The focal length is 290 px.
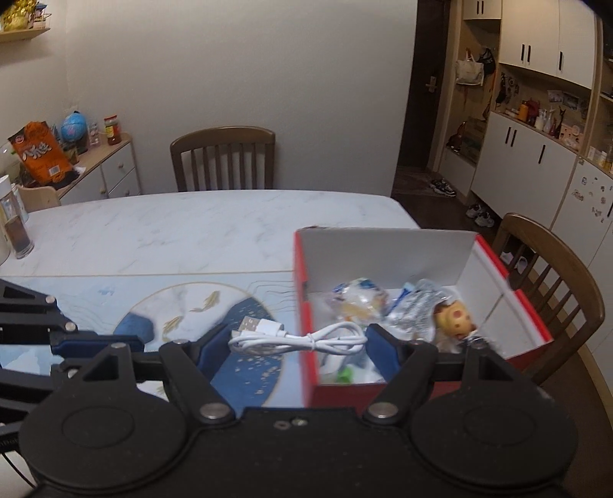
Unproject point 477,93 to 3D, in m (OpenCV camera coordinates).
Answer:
(1.809, -1.723, 2.110)

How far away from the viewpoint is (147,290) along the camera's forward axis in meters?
0.408

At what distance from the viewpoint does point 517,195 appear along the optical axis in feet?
5.462

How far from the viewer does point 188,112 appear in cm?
106.3

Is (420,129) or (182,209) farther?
(420,129)

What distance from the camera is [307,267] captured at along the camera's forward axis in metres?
0.390

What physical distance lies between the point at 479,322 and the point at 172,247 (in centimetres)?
53.9

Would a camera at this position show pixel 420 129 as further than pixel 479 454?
Yes

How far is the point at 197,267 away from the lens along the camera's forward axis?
0.457m

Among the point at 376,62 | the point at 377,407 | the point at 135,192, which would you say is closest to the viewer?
the point at 377,407

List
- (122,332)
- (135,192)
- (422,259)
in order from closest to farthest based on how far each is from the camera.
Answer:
(122,332) → (422,259) → (135,192)

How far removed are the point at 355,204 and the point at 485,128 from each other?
2.255 meters

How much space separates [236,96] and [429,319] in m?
1.146

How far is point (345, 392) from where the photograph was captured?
20.4cm

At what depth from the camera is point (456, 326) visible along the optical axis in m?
0.318

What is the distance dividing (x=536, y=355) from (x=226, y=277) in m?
0.447

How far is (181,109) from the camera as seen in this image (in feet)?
3.441

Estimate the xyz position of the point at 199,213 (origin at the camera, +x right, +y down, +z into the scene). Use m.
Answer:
(-0.220, -0.105, 0.589)

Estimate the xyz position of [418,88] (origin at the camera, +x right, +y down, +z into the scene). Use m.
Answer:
(1.232, -1.817, 2.393)

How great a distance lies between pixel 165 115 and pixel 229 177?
1.429 feet

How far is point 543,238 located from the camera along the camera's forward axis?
1.922 feet

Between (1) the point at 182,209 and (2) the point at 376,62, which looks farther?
(2) the point at 376,62

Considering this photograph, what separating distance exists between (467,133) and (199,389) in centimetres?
299.0
